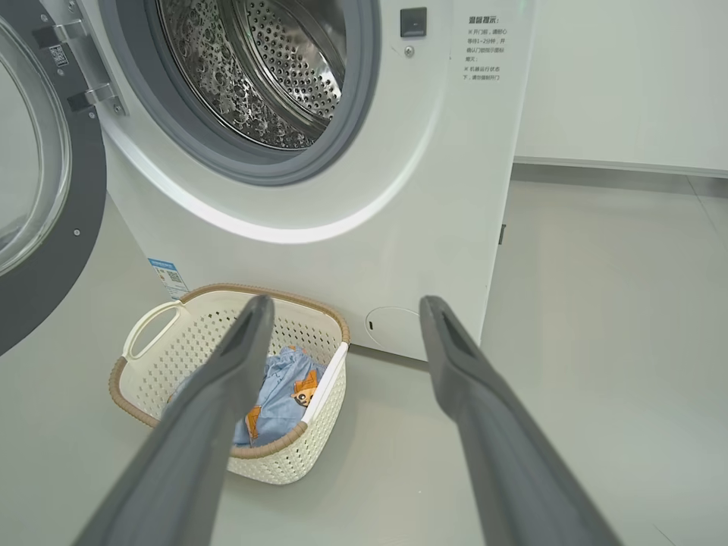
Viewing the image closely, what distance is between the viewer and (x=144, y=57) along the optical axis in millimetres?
427

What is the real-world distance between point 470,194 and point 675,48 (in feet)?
2.397

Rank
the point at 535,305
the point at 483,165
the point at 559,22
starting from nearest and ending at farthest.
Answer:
the point at 483,165
the point at 535,305
the point at 559,22

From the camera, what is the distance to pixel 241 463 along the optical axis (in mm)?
388

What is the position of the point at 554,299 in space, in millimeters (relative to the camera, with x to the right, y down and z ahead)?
(329, 47, 674)

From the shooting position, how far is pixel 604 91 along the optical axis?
849 millimetres

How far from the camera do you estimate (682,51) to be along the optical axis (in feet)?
2.534

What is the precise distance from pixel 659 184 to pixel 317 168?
0.928m

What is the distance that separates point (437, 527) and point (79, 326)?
763 millimetres

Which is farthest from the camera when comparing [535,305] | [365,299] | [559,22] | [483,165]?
[559,22]

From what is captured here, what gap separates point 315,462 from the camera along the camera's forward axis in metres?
0.471

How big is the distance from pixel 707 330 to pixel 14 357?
1221mm

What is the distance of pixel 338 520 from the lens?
1.364 ft

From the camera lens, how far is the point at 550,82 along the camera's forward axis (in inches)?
34.19

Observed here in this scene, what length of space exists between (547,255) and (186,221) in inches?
26.23

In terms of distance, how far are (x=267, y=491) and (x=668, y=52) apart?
3.488 ft

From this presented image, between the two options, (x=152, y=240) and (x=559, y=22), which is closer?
(x=152, y=240)

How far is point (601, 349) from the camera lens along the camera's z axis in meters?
0.584

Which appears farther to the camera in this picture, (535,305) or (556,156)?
(556,156)

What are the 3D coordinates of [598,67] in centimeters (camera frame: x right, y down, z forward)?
(48.3, -42.4, 82.9)

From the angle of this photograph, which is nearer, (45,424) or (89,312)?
(45,424)

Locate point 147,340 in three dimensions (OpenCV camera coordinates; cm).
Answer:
(-30.7, 9.5, 49.3)

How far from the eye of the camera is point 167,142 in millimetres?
485
